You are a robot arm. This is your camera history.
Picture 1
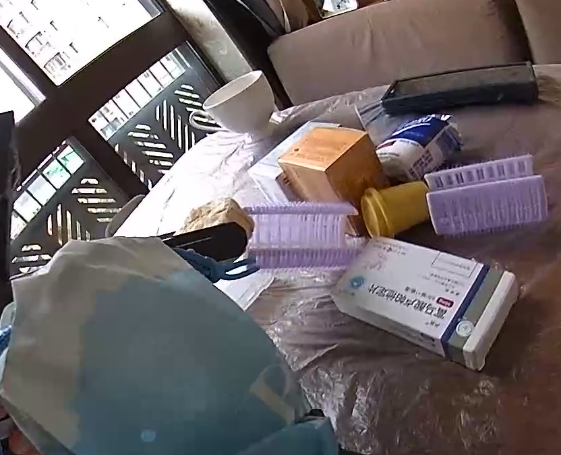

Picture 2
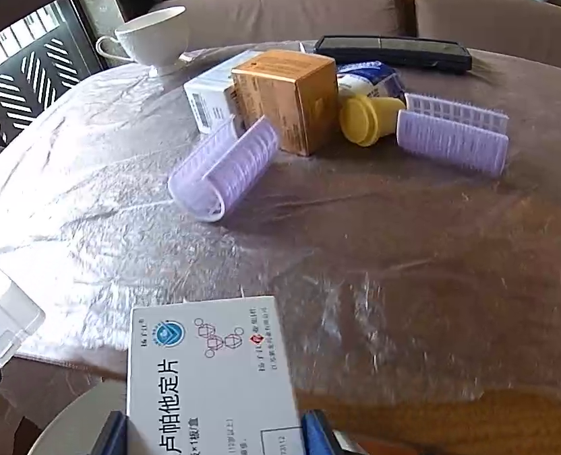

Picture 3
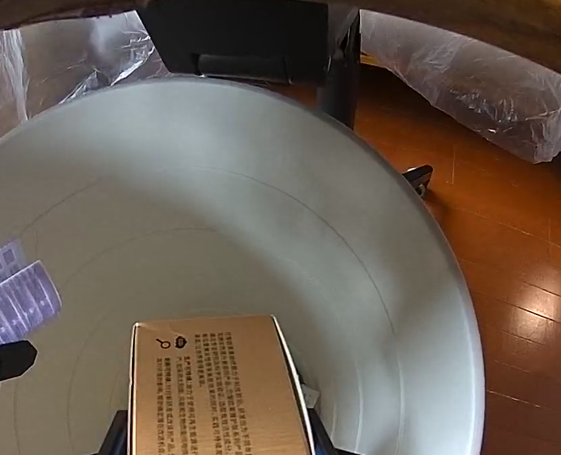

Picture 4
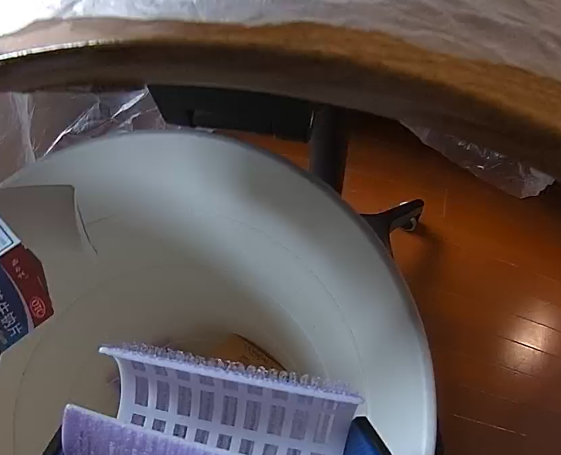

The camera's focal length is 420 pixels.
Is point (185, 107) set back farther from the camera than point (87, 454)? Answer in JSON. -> {"estimate": true}
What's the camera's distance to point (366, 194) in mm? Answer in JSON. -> {"estimate_mm": 1106}
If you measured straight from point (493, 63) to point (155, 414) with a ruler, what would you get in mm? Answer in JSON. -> {"estimate_mm": 124}
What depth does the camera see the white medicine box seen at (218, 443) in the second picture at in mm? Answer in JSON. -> {"estimate_mm": 98}
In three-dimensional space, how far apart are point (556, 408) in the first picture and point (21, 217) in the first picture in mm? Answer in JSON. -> {"estimate_mm": 1406}
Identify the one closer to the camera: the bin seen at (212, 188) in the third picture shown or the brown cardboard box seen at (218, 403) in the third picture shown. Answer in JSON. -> {"estimate": "brown cardboard box"}
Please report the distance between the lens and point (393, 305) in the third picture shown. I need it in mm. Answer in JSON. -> {"estimate_mm": 164}
